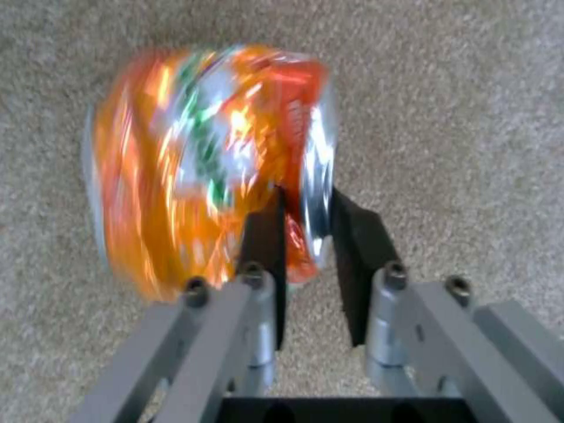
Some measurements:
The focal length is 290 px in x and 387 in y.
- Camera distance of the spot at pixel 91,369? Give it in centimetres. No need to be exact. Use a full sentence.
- Seen from the camera, the spot at pixel 91,369 lies at a depth of 17 centimetres.
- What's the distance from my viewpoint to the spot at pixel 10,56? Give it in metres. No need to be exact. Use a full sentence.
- The distance from the camera to the spot at pixel 10,56 is 0.13 metres.
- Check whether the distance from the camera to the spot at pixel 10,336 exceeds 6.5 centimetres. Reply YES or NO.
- YES
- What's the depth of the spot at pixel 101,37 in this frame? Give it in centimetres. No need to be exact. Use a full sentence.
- The spot at pixel 101,37 sits 13 centimetres from the camera.
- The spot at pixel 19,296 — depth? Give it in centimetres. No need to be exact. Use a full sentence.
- The estimated depth of the spot at pixel 19,296 from the camera is 15 centimetres.
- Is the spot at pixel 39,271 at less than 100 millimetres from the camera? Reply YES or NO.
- NO
